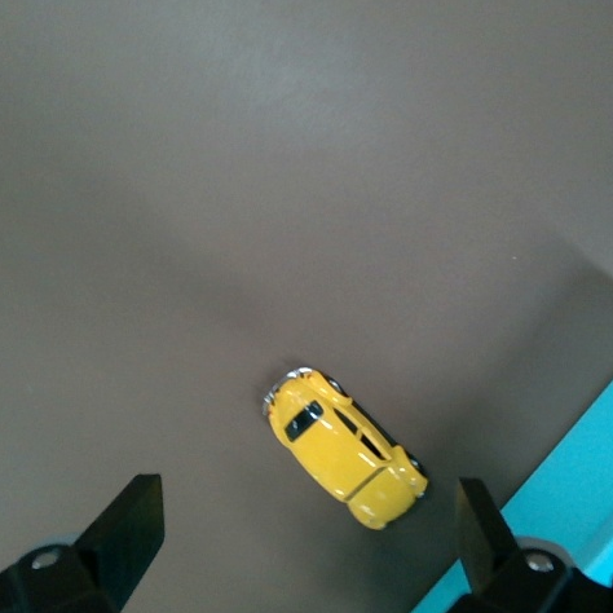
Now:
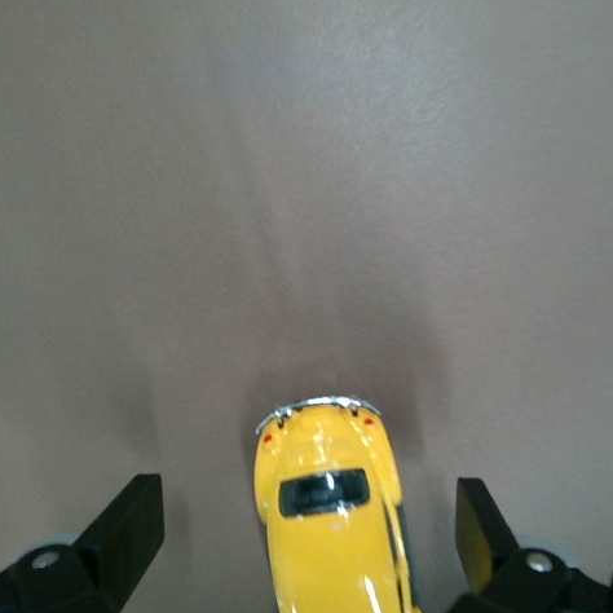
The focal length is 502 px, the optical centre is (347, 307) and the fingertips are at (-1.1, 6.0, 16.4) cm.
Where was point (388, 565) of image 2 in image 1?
[351, 436]
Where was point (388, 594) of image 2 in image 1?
[362, 448]
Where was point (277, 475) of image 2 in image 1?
[281, 426]
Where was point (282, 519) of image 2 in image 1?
[292, 443]
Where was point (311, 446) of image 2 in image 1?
[289, 404]
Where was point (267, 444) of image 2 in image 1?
[270, 415]
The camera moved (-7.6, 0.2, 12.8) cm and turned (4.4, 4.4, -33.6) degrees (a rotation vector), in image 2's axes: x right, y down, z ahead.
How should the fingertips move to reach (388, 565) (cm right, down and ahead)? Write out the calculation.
Same point in image 1: (351, 436)
Lens distortion: small
With the camera's turn undone = (351, 436) rotated by (-4.4, -4.4, 33.6) degrees = (229, 446)
Shift in x = 229 − 388 = -159 px
Pixels from centre = 229 − 347 = -118 px
Depth = (focal length × move right − pixels from centre × move ahead) / shift = (502 × (-7.6) − (-118) × 12.8) / (-159) = (-3815.2 − (-1510.4)) / (-159) = -2304.8 / (-159) = 14.5 cm
Right of the camera = (x − centre x) × depth / focal length = (388 − 347) × 14.5 / 502 = 1.2 cm
Down from the camera = (y − centre y) × depth / focal length = (565 − 307) × 14.5 / 502 = 7.5 cm
Offset = (right, down, depth) − fingertips = (1.2, 7.5, 14.5) − (-1.1, 6.0, 16.4) = (2.3, 1.5, -1.9) cm
Would the fingertips close on that exact spot? maybe
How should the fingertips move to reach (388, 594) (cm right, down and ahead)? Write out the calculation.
Same point in image 1: (362, 448)
Lens distortion: small
With the camera's turn undone = (362, 448) rotated by (-4.4, -4.4, 33.6) degrees = (231, 462)
Shift in x = 231 − 388 = -157 px
Pixels from centre = 231 − 347 = -116 px
Depth = (focal length × move right − pixels from centre × move ahead) / shift = (502 × (-7.6) − (-116) × 12.8) / (-157) = (-3815.2 − (-1484.8)) / (-157) = -2330.4 / (-157) = 14.8 cm
Right of the camera = (x − centre x) × depth / focal length = (388 − 347) × 14.8 / 502 = 1.2 cm
Down from the camera = (y − centre y) × depth / focal length = (594 − 307) × 14.8 / 502 = 8.5 cm
Offset = (right, down, depth) − fingertips = (1.2, 8.5, 14.8) − (-1.1, 6.0, 16.4) = (2.3, 2.5, -1.6) cm
Would the fingertips close on that exact spot? no
